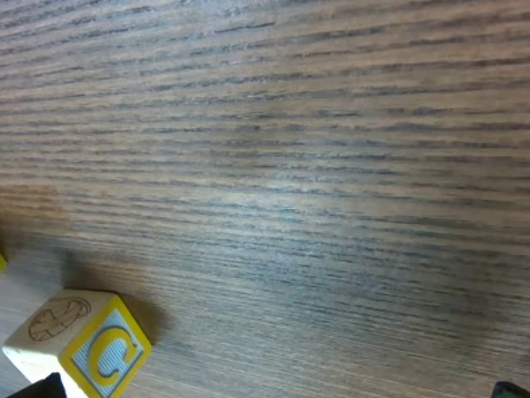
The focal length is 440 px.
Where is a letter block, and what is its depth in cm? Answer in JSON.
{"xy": [81, 342], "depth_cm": 13.6}
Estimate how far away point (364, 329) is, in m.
0.113
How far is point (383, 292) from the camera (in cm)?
10.2
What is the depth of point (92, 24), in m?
0.086
